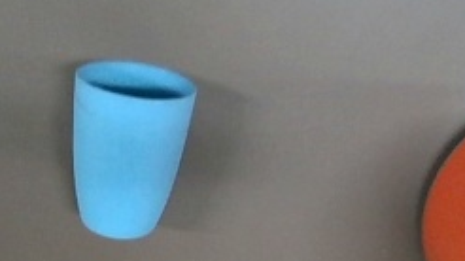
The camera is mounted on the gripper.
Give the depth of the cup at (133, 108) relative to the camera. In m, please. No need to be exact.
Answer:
0.45 meters
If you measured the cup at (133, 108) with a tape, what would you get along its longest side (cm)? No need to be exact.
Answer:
12 centimeters
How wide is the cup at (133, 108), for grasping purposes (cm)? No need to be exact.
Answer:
7 centimeters
